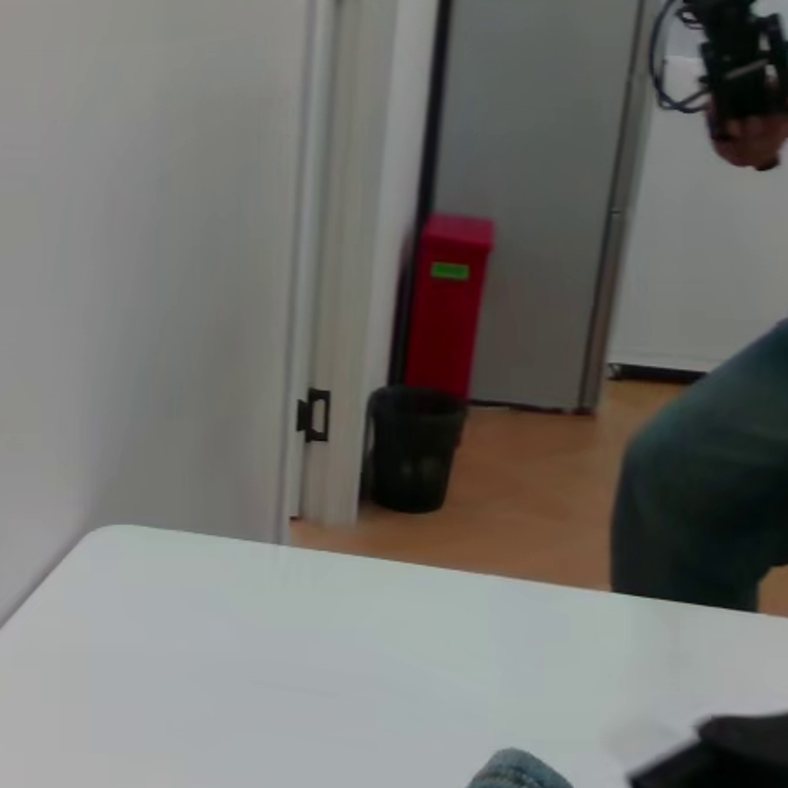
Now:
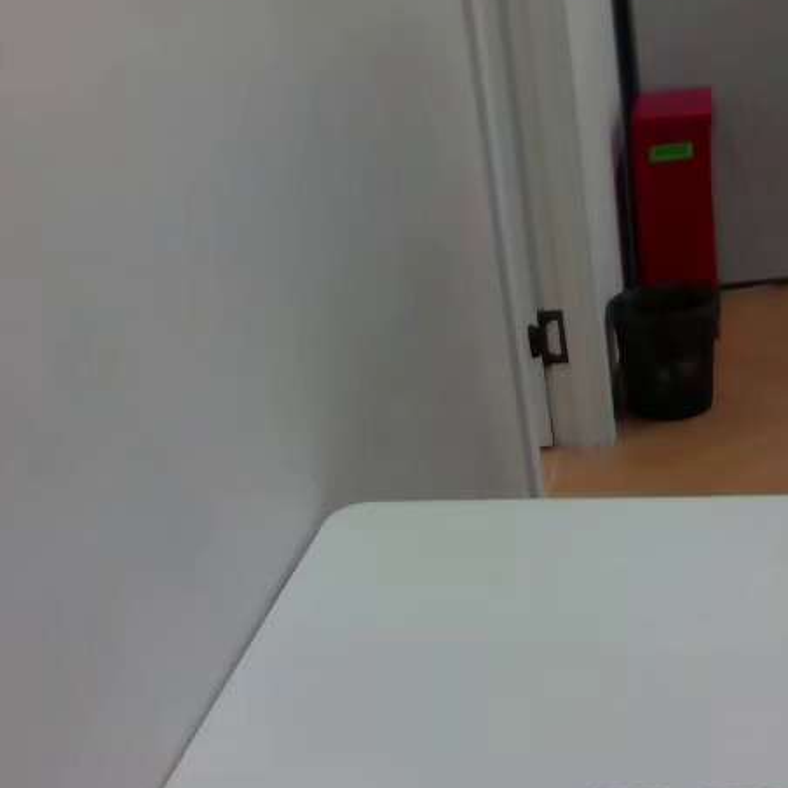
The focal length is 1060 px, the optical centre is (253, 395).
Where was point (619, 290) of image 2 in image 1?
[383, 384]
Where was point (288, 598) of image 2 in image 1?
[36, 603]
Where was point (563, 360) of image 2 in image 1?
[323, 438]
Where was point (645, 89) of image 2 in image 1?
[438, 210]
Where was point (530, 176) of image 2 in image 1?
[326, 262]
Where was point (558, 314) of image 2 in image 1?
[326, 395]
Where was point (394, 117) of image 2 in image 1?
[224, 167]
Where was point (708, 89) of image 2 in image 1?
[491, 223]
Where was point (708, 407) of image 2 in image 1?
[439, 506]
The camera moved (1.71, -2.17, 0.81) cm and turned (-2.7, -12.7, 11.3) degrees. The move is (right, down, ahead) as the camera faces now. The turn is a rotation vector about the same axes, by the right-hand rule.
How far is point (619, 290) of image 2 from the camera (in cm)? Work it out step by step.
Match in image 1: (383, 384)
Lens distortion: small
Corrected for the turn = (383, 384) rotated by (2.7, 12.7, -11.3) degrees = (621, 281)
Parallax in y = 281 - 290 = -9 px, too small to triangulate
Estimated depth ~ 261.5 cm
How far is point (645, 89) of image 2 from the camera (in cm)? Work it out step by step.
Match in image 1: (438, 210)
Lens distortion: small
Corrected for the turn = (438, 210) rotated by (2.7, 12.7, -11.3) degrees = (647, 85)
Parallax in y = 85 - 89 = -4 px, too small to triangulate
Estimated depth ~ 296.0 cm
